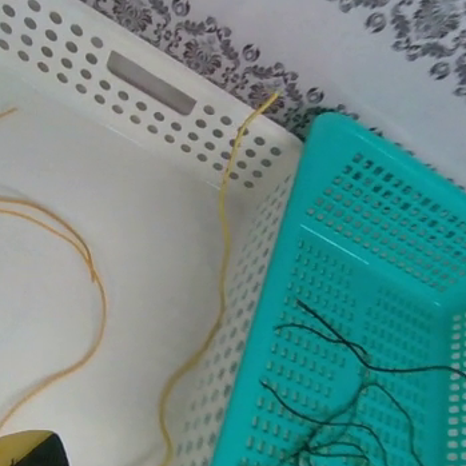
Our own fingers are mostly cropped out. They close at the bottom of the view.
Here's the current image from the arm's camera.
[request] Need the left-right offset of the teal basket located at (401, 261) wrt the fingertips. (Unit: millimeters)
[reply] Close to 102 millimeters to the right.
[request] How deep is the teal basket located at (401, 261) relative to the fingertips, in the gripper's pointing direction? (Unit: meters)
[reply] 0.386 meters in the pointing direction.
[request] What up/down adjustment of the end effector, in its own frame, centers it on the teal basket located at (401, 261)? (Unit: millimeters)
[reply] Move 142 millimeters down.
